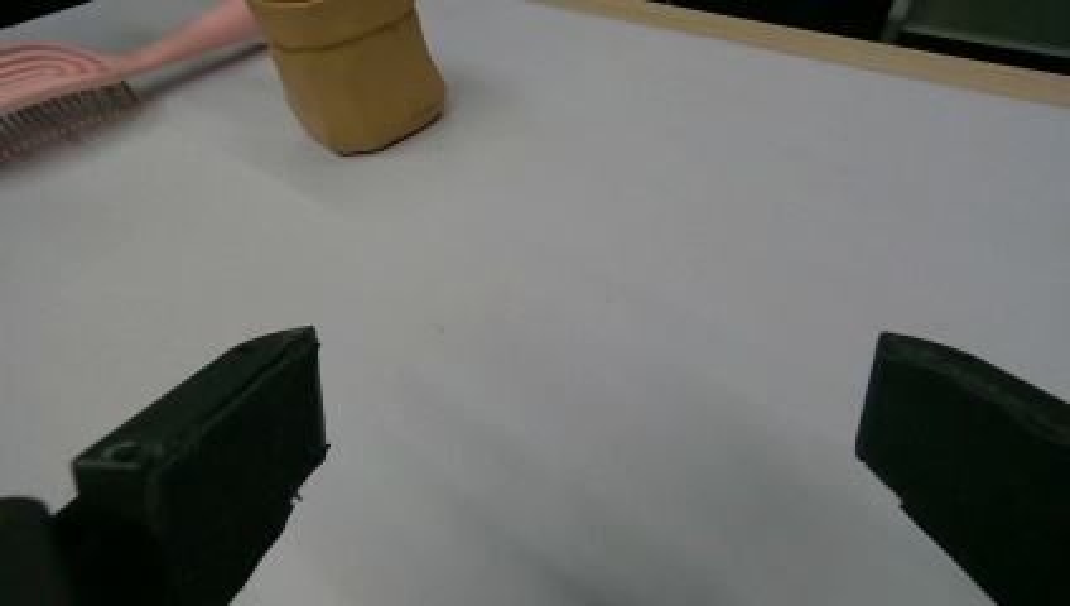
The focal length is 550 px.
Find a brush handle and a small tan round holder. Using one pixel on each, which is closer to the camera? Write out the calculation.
Brush handle: at (188, 46), depth: about 36.4 cm
Small tan round holder: at (359, 71), depth: about 26.4 cm
Comparison: 26.4 < 36.4
Answer: small tan round holder
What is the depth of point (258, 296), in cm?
22.7
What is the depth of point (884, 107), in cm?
29.1
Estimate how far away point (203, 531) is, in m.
0.06
